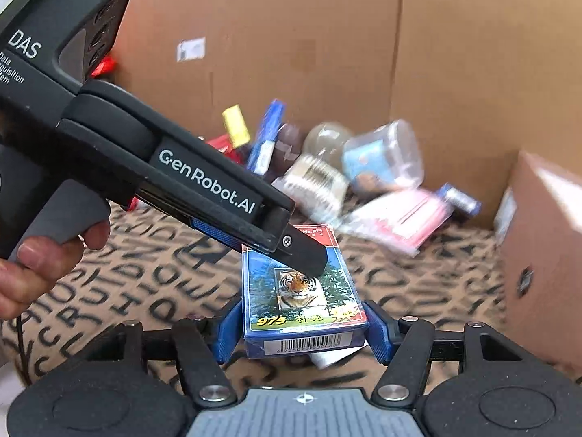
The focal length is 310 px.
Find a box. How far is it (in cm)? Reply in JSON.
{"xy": [292, 313], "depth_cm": 12.0}
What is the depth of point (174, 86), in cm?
55.7
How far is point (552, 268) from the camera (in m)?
0.16
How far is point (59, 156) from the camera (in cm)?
7.7
